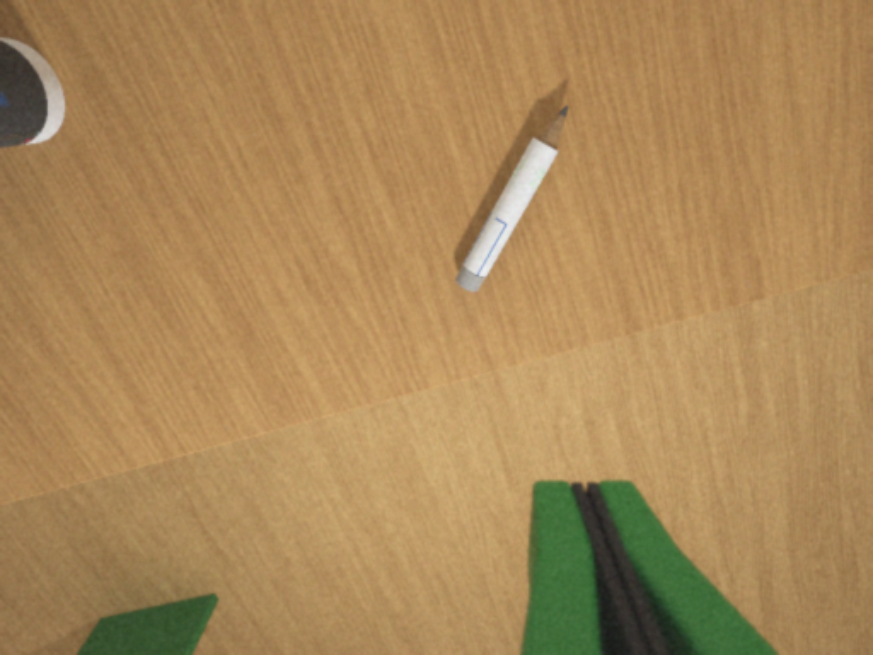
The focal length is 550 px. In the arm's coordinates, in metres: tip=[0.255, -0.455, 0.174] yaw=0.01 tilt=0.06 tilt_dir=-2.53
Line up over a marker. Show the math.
Marker: pixel (512, 203)
Spot straight below the gripper: (499, 210)
Gap right in the picture ≈ 0.007 m
Gap up in the picture ≈ 0.005 m
Picture right, in the arm's axes = (cos(yaw), sin(yaw)) = (cos(0.01), sin(0.01)) = (1.000, 0.010)
Picture up, in the arm's axes = (-sin(yaw), cos(yaw)) = (-0.010, 1.000)
Move = gap right · picture right + gap up · picture up = 0.007 · (1.000, 0.010) + 0.005 · (-0.010, 1.000) = (0.007, 0.005) m
Target = tip + move = (0.255, -0.455) + (0.007, 0.005) = (0.262, -0.450) m
Length of the move = √(0.007² + 0.005²) = 0.009 m
Lined up before the move (within 0.02 m)? 0.009 < 0.02, so yes
